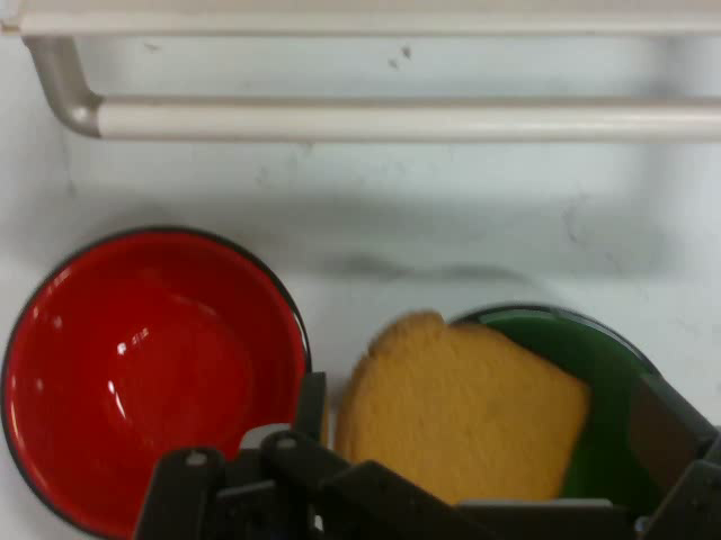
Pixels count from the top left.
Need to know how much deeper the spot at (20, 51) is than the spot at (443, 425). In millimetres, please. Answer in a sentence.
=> The spot at (20, 51) sits deeper in the scene than the spot at (443, 425), by 113 mm.
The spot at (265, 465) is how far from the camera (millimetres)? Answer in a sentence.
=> The distance from the camera to the spot at (265, 465) is 127 mm.
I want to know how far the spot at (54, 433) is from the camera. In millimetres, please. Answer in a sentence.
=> Seen from the camera, the spot at (54, 433) lies at a depth of 357 mm.
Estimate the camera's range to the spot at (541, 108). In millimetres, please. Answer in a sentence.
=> Looking through the camera, the spot at (541, 108) is about 293 mm away.
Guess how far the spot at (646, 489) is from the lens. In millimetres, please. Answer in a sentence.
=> The estimated depth of the spot at (646, 489) from the camera is 352 mm.
